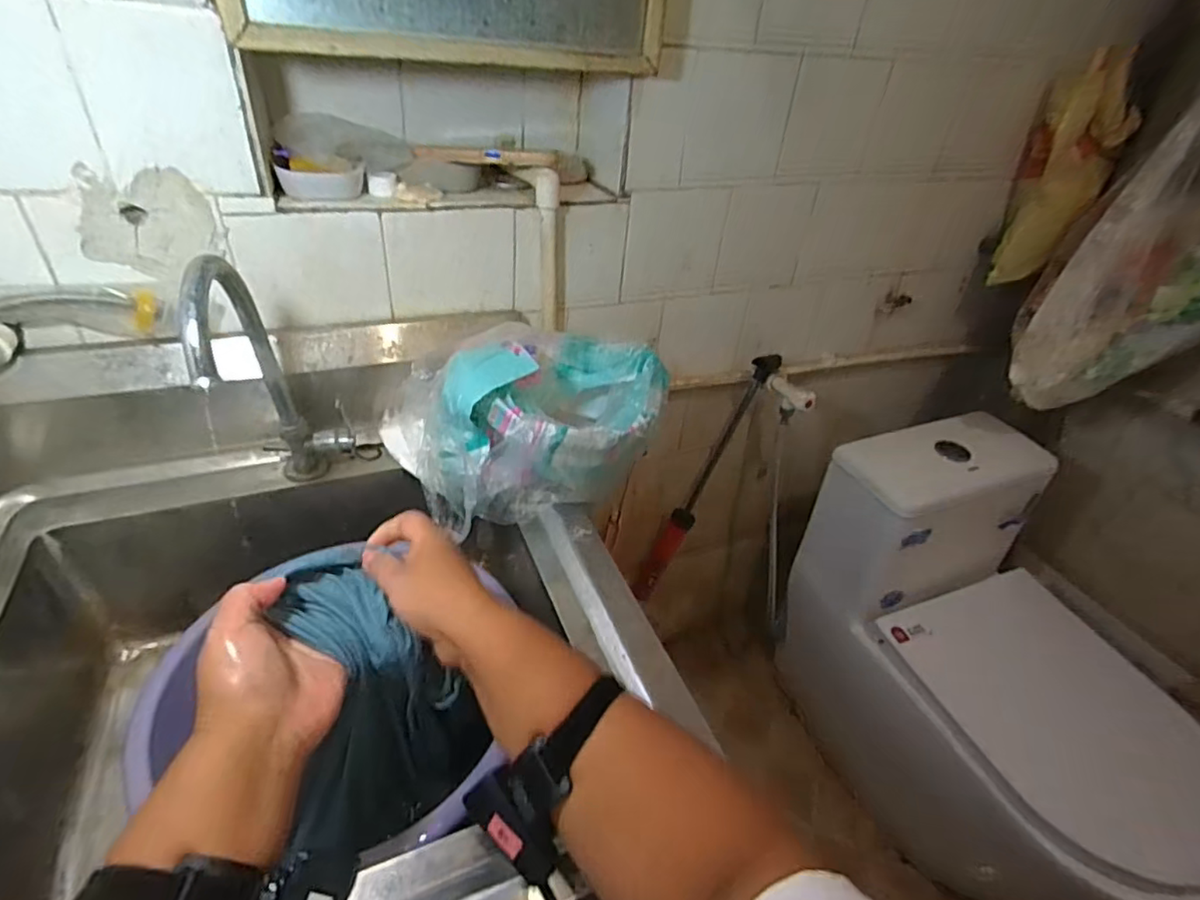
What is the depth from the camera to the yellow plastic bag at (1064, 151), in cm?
96.2
